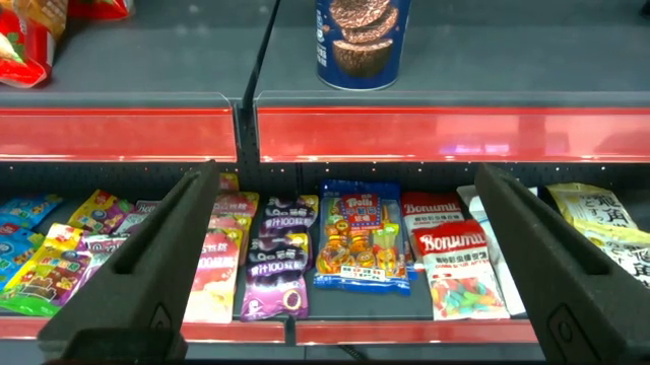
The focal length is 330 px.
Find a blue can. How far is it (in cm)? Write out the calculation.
Pixel: (360, 24)
Endpoints: (317, 45), (401, 45)
Apparent span = 401 − 317 = 84 px
Physical span ≈ 6.7 cm
Distance from the camera = focal length × physical span / apparent span = 330 × 6.7 / 84 = 26.3 cm
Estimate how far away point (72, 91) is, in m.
0.290
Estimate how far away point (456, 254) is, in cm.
57.2
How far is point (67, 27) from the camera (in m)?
0.368
